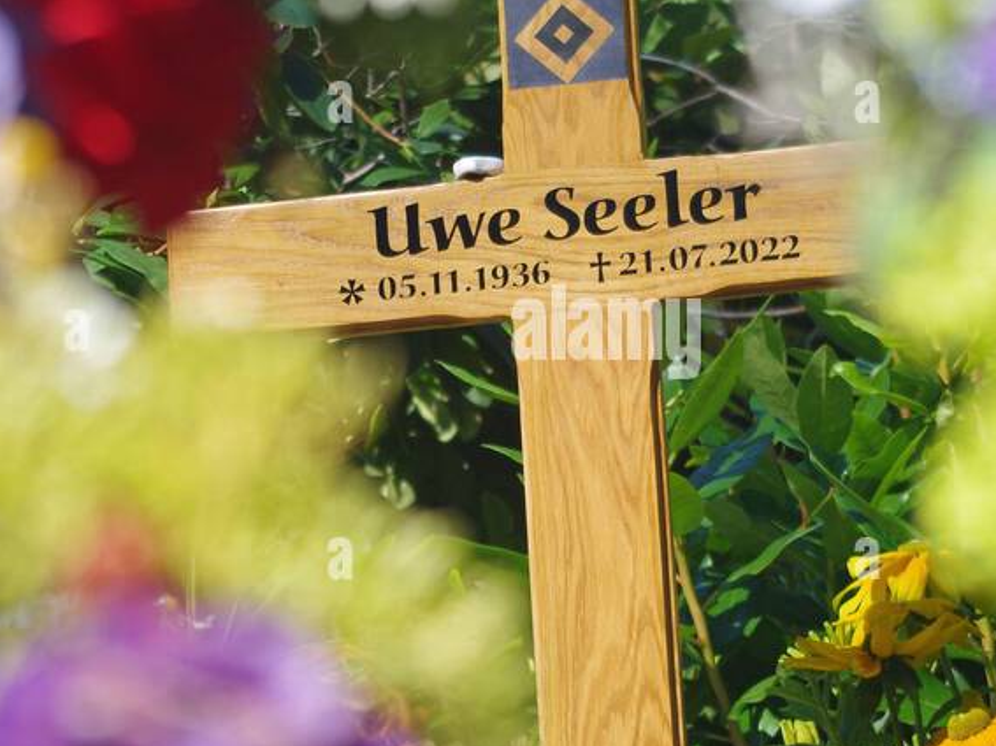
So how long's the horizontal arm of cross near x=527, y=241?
My estimate is 53 cm.
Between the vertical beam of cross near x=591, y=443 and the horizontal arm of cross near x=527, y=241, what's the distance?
Just about 17 cm.
